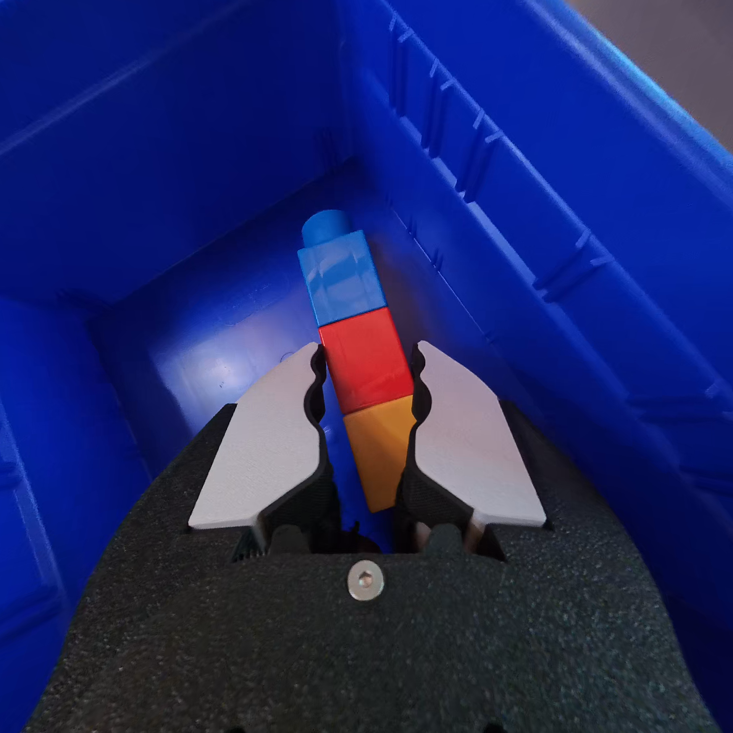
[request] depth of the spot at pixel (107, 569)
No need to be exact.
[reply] 2 inches
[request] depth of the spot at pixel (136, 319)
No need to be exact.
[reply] 7 inches
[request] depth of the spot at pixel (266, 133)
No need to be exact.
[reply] 6 inches
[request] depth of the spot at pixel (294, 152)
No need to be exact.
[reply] 6 inches
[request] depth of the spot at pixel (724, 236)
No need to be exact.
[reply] 2 inches
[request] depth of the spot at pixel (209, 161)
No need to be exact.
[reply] 6 inches
